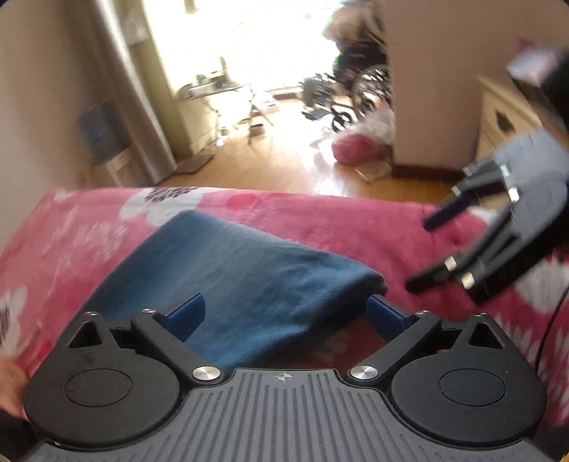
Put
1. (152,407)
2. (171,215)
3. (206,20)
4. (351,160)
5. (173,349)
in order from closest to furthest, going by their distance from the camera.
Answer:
(152,407)
(173,349)
(171,215)
(351,160)
(206,20)

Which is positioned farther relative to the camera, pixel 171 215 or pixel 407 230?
pixel 171 215

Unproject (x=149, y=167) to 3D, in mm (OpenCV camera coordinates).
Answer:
(-940, -443, 1603)

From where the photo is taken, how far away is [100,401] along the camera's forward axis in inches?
1.63

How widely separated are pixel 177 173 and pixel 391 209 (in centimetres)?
176.8

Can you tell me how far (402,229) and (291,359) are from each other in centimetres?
17.1

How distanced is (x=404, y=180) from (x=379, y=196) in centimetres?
20.0

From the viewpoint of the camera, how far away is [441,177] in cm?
112.0

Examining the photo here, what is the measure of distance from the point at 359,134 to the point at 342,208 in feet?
3.75

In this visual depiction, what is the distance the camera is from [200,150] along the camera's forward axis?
2.03 m

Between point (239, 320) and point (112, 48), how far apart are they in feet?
5.80

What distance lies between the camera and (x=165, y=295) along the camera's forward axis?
212 millimetres

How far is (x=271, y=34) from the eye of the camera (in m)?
2.23

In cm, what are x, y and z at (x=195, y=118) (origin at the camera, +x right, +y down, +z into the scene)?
(-72.8, -91.0, 188.8)

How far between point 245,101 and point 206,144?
56.0 cm

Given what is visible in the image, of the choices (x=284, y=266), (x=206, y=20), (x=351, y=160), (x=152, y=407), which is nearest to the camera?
(x=152, y=407)

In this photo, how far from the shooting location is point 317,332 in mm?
176

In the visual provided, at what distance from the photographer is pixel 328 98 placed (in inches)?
63.86

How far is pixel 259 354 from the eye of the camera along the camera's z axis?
0.15 metres

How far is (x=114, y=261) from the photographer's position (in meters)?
0.32

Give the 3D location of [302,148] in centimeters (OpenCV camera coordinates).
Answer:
(10.6, -55.4, 168.3)

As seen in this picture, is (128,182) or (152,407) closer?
(152,407)

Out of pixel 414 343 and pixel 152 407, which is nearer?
pixel 152 407
